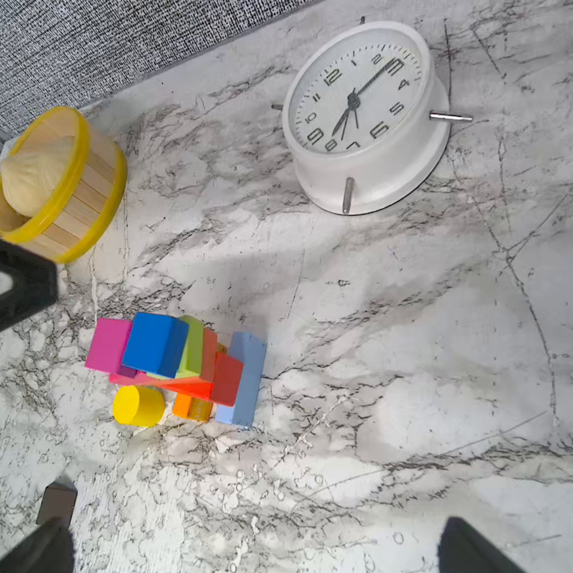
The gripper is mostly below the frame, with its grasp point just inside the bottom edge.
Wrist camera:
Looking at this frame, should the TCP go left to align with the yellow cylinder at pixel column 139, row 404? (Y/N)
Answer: Y.
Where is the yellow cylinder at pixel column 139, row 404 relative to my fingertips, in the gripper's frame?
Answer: 0.090 meters to the left, then 0.098 meters down, then 0.179 meters forward.
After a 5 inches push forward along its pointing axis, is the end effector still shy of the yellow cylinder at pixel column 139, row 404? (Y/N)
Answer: Y.
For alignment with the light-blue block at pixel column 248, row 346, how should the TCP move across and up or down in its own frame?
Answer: 0.004 meters to the left, then 0.044 meters down.
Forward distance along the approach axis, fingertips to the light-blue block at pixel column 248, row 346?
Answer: ~0.171 meters.
